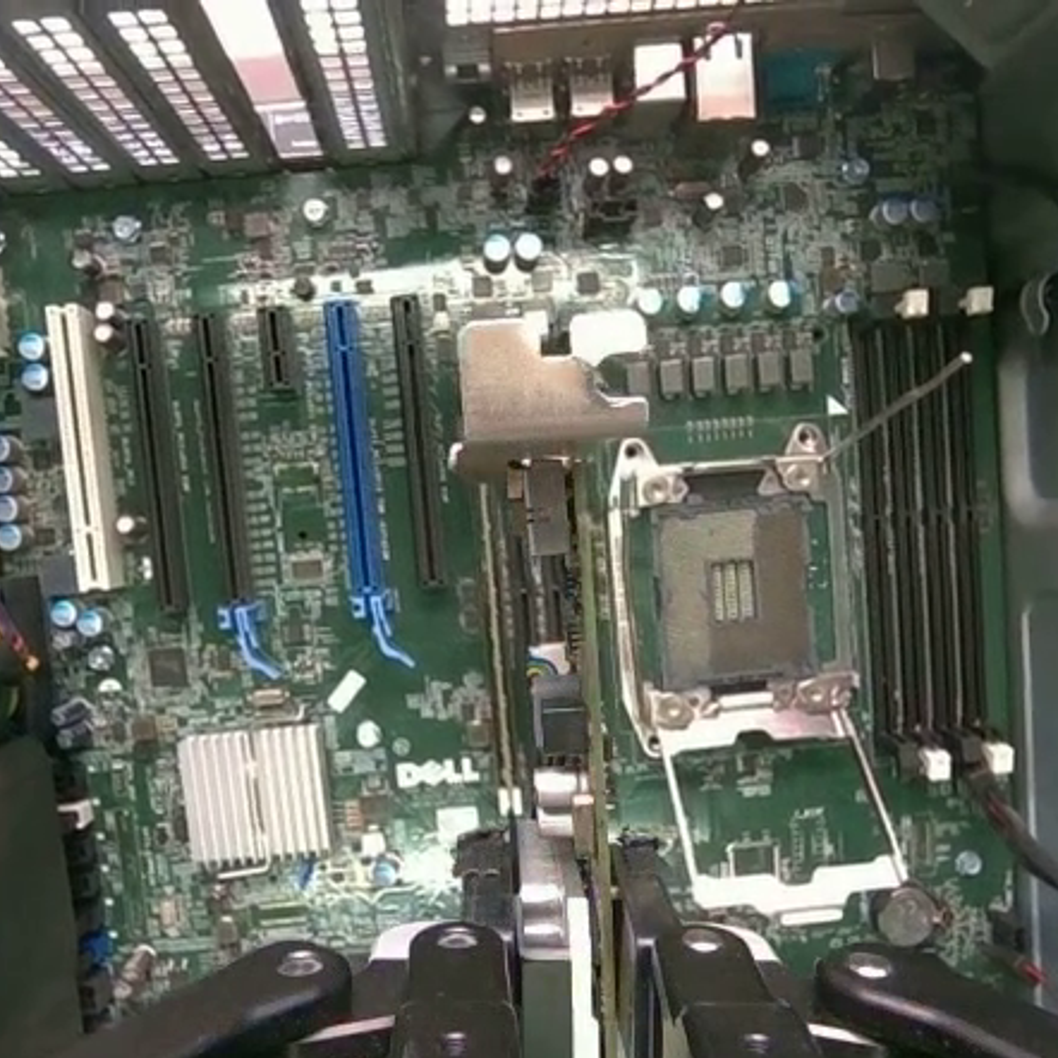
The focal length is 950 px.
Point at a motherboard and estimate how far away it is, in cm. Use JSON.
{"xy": [439, 491], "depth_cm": 29.7}
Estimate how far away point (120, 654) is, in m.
0.30
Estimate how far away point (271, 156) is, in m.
0.28
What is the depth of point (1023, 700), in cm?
30.3
